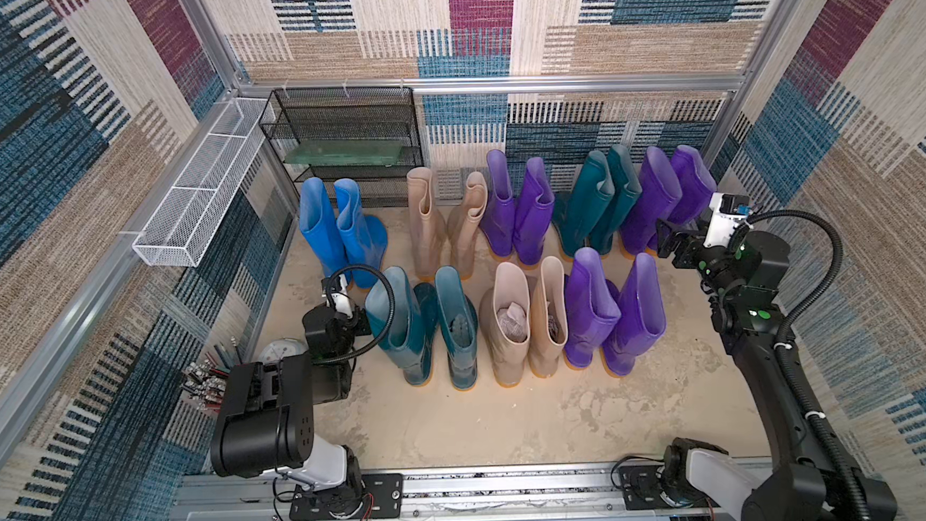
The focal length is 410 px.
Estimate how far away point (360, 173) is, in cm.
118.3
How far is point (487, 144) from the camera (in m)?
1.124
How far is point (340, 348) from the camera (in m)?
0.775
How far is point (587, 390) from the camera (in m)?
0.878
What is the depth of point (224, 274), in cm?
91.2
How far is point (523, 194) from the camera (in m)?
0.960
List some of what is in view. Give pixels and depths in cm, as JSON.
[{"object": "green tray on shelf", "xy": [310, 152], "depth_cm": 99.7}, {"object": "white wire mesh basket", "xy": [178, 232], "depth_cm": 71.2}, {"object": "black wire mesh shelf", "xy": [371, 137], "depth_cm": 109.6}]
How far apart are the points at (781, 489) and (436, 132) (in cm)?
96.7
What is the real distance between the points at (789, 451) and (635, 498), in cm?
39.2
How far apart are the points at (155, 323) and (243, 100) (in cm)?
53.1
